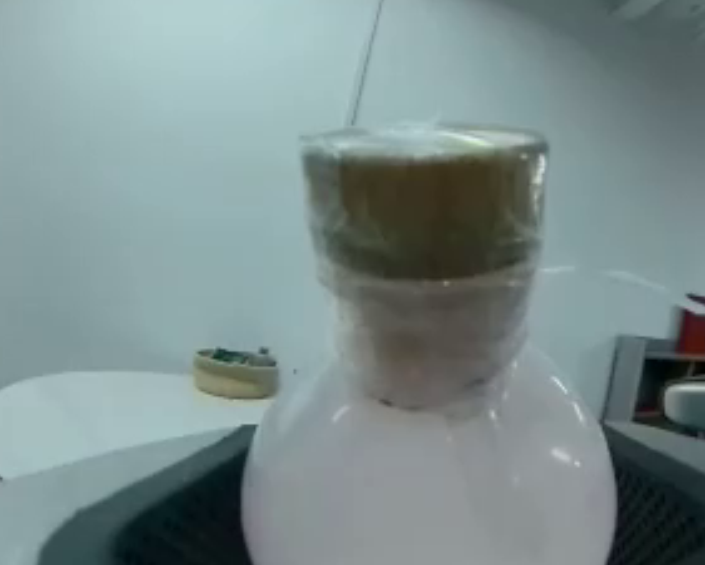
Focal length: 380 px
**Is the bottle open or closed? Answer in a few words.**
Closed with a stopper

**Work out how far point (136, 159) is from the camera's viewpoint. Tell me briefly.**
39.4 in.

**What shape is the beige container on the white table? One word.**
Round

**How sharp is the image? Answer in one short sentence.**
The image is somewhat soft and blurry.

